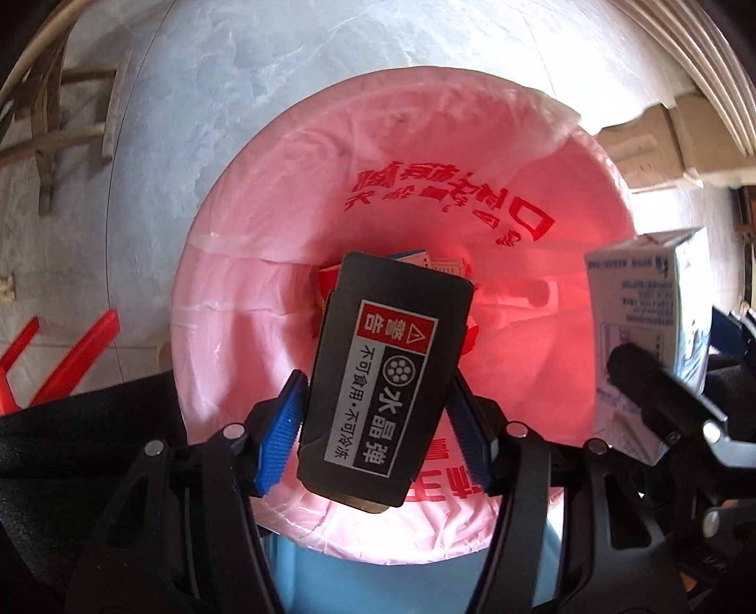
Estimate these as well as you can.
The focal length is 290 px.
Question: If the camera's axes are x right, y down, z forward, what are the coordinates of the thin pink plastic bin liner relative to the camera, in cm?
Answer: (4.5, -8.9, 16.4)

